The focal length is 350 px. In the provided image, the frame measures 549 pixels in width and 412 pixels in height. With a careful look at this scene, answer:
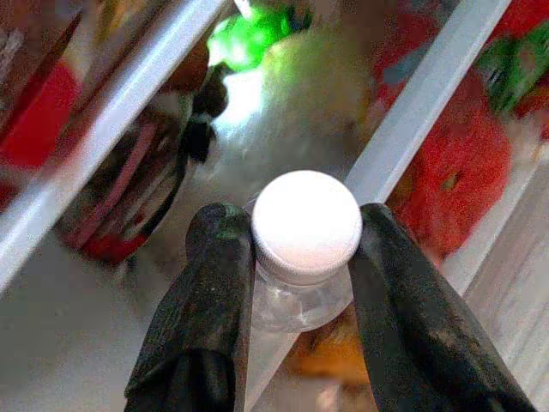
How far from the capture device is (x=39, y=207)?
0.118m

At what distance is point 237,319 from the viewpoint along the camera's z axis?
61mm

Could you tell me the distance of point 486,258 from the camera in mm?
346

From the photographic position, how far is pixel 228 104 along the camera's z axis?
47.4cm

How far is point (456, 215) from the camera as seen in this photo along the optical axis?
1.099 feet

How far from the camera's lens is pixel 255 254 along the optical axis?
0.298 ft

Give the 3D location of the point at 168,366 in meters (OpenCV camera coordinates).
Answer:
(-0.018, 0.026, 0.056)

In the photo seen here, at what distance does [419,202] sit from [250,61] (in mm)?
292

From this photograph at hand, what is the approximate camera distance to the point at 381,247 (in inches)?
3.05

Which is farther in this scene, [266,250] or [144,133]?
[144,133]

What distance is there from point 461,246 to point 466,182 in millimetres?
64

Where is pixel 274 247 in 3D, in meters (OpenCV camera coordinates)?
(-0.001, 0.011, 0.086)

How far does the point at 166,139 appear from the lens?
0.407 metres

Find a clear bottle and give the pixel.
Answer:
[296,303]

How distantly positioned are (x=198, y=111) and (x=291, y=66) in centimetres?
13.5

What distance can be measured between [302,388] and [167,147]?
29.4cm

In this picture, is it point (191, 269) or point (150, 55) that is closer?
point (191, 269)

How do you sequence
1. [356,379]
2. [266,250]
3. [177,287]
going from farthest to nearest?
[356,379] → [266,250] → [177,287]

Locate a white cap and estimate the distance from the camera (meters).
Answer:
(306,226), 0.088 meters
